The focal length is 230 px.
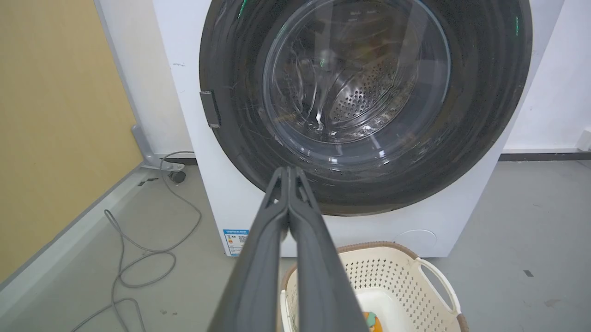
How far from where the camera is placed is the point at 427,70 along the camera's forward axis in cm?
37.6

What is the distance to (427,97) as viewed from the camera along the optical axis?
0.397 metres

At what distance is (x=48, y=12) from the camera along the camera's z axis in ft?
1.952

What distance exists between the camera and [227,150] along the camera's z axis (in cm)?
41.4

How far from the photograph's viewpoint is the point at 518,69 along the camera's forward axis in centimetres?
30.2

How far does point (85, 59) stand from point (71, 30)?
0.093 m

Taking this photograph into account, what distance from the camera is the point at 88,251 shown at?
718 millimetres

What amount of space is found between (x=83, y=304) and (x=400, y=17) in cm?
97.4

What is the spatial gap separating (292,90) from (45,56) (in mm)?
757

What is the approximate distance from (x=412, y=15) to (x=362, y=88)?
0.437ft

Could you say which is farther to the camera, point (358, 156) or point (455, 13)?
point (358, 156)

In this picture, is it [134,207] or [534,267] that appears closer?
[534,267]

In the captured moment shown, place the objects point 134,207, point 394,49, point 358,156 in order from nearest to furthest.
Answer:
point 394,49
point 358,156
point 134,207

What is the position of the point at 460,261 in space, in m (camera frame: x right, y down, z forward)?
(0.469, 0.283, 0.611)

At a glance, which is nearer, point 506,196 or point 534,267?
point 534,267

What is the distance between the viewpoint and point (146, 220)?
828 millimetres

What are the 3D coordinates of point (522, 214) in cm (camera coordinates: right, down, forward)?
(79.1, 18.4, 73.3)

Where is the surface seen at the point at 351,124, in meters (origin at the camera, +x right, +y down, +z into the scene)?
(0.118, -0.074, 0.459)

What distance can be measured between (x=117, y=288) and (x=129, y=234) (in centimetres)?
21.2

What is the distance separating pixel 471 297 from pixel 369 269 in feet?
0.881

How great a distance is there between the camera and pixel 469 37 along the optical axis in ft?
1.001

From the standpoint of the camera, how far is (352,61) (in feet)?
1.294

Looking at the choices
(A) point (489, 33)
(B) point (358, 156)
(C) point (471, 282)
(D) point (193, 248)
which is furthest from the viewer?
(D) point (193, 248)
